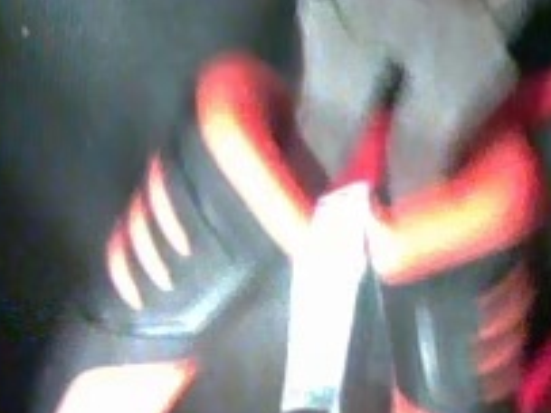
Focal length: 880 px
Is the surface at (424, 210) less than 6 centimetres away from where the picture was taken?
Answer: nope
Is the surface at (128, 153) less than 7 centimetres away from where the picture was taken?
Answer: nope
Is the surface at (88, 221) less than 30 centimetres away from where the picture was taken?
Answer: yep
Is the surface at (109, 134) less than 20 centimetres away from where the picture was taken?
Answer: yep
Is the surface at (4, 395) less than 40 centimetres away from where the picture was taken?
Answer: yep
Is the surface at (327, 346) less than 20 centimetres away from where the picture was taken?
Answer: yep
